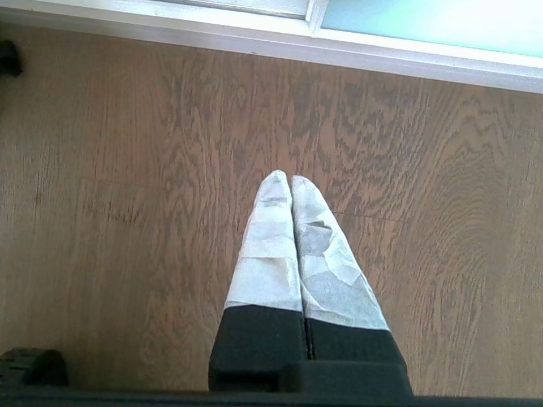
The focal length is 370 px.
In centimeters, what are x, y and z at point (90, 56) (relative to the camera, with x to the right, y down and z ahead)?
(-27.6, -22.4, 53.9)

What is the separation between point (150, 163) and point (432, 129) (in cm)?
43.2

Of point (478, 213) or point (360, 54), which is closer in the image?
point (360, 54)

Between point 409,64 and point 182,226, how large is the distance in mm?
409

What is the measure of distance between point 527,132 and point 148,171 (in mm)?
582

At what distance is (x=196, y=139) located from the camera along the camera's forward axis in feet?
1.81

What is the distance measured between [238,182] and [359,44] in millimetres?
252

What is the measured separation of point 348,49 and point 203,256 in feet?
1.19

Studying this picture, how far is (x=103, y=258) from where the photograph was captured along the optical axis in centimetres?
55.7

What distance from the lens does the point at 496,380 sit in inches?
23.45

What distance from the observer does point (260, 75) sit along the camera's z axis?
1.796 ft

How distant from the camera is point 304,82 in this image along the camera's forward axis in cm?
55.0

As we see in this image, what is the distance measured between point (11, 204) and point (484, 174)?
73.6cm

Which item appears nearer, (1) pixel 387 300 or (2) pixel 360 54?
(2) pixel 360 54

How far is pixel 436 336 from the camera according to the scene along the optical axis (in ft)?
1.92

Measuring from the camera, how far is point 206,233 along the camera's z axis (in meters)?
0.56

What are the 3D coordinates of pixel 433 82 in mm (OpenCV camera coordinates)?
(243, -182, 554)

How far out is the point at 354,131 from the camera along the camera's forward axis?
1.822 feet

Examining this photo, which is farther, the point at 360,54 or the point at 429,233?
the point at 429,233

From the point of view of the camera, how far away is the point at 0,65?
1.715 ft

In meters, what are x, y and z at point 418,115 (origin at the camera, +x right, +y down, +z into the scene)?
(0.221, -0.133, 0.557)
